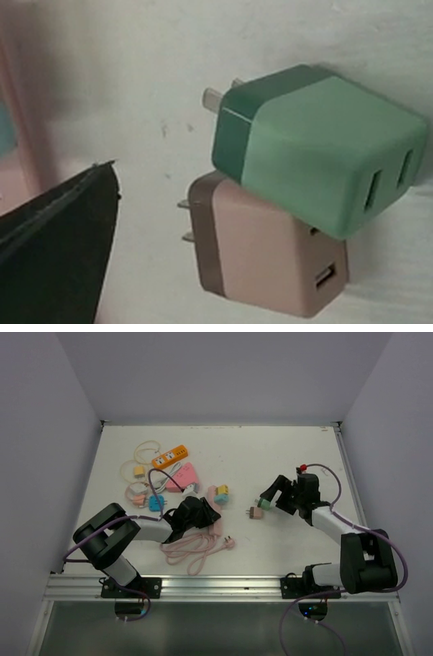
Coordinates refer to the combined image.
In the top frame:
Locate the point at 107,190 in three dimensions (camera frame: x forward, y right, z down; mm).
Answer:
(149, -24, 6)

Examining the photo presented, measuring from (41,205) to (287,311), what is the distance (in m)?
0.10

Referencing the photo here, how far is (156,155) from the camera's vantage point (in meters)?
0.26

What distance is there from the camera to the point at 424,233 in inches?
7.35

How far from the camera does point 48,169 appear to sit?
32.5cm

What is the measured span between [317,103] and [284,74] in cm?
1.9

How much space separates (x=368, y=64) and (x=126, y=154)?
0.13 m

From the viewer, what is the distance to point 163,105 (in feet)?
0.82

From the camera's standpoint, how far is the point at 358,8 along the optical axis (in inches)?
7.07

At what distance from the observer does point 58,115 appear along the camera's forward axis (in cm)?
30.5

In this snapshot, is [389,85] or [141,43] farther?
[141,43]

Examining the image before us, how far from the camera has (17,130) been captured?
29.2 cm

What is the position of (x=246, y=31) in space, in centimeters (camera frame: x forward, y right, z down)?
(21.1, 1.0, -4.3)

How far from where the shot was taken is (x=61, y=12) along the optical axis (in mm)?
280

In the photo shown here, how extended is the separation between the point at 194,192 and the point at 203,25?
2.29 inches

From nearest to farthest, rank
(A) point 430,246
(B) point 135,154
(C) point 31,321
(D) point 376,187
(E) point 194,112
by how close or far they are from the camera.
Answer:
(C) point 31,321
(D) point 376,187
(A) point 430,246
(E) point 194,112
(B) point 135,154

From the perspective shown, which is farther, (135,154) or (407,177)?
(135,154)

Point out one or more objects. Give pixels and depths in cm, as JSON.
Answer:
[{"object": "green plug", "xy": [324, 146], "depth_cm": 15.5}]
